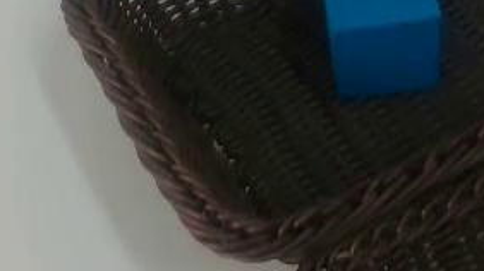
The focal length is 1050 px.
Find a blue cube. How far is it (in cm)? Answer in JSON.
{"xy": [381, 19], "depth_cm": 45.9}
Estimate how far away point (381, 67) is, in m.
0.482
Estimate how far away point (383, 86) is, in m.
0.494
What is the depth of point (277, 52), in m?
0.519
